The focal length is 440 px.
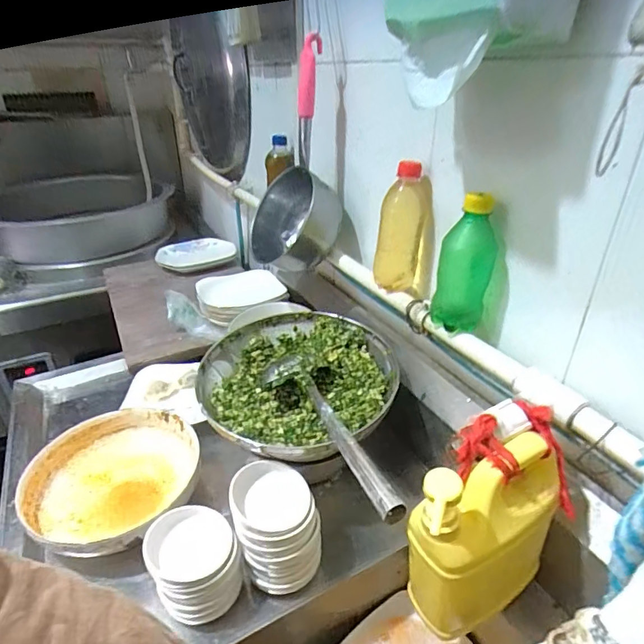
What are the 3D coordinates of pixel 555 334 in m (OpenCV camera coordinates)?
(0.249, 0.014, 0.474)

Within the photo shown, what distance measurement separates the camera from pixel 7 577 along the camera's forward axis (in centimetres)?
27.5

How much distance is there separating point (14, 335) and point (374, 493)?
3.832ft

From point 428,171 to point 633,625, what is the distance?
51.8 cm

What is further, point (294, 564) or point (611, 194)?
point (294, 564)

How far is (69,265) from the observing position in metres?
1.35

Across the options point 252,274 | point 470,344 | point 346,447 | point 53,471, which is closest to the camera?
point 346,447

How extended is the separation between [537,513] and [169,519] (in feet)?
1.26

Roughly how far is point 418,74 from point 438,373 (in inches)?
14.79

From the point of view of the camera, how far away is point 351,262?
2.454ft

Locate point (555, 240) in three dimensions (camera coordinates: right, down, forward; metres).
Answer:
(0.240, -0.084, 0.455)

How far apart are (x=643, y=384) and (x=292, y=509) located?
36.1 centimetres

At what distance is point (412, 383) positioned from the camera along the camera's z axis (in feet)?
2.22

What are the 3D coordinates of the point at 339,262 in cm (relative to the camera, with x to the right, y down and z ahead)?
(3.0, -10.1, 75.7)

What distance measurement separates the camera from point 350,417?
56.5cm

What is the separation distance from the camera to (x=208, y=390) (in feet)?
2.04

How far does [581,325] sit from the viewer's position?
443 mm

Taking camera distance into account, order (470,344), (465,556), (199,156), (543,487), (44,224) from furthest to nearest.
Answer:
(199,156)
(44,224)
(470,344)
(543,487)
(465,556)

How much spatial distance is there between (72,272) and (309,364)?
103.7cm

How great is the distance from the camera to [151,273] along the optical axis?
4.122 feet

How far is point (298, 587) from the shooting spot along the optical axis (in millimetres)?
496

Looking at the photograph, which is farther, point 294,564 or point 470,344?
point 470,344
